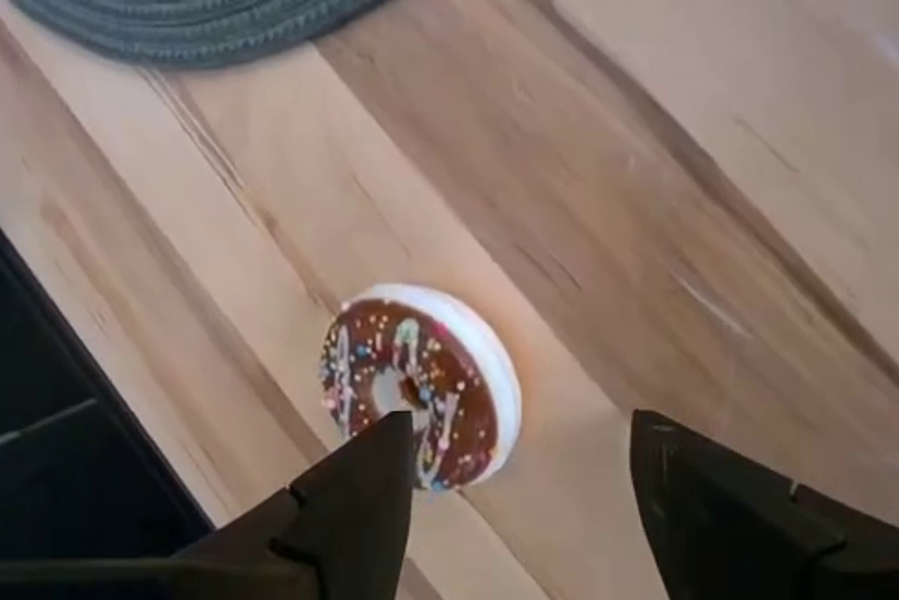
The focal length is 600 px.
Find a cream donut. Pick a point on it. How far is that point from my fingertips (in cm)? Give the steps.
Where the fingertips would meet: at (528, 434), depth ~ 10.9 cm
Cream donut: at (415, 358), depth ~ 12.3 cm
Forward = object depth - fingertip depth = 12.3 - 10.9 = 1.4 cm
Right of the fingertips ~ -2.2 cm
Down from the fingertips ~ -1.3 cm
Total distance = sqrt(forward**2 + right**2 + down**2) = sqrt(1.4**2 + (-2.2)**2 + (-1.3)**2) = 2.9 cm
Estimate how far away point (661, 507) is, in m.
0.091
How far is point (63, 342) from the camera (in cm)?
26.1
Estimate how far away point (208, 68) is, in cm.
15.8
